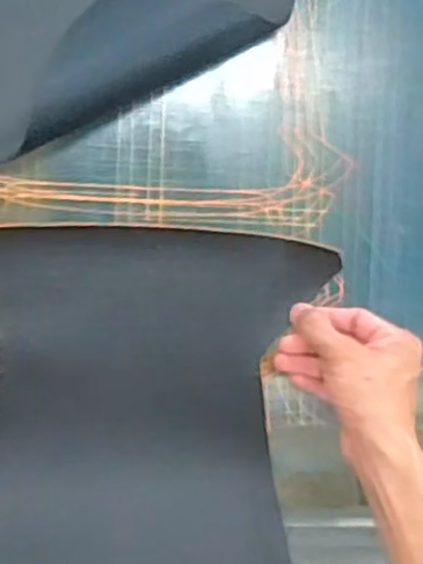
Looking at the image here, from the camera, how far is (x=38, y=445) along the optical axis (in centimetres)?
59.4

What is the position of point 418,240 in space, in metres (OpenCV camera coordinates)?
(0.165, -0.035, 0.634)

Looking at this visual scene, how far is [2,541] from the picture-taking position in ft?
1.892

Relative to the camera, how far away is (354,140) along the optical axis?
61.9 centimetres

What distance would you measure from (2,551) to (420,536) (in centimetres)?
28.9

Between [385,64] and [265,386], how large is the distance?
27.3 centimetres

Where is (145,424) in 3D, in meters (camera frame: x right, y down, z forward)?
(-0.051, 0.107, 0.610)

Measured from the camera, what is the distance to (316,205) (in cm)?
61.6

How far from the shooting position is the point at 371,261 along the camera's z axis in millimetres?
626

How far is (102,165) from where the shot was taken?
588 mm

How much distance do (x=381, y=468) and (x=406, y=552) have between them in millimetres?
52

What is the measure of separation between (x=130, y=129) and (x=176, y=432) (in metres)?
0.234

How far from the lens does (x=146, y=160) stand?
0.593 m

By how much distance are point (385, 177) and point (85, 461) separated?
32.0 cm

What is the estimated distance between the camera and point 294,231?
611 mm

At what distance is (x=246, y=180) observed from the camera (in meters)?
0.605

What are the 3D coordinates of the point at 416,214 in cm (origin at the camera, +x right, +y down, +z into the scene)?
(16.3, -5.5, 63.2)
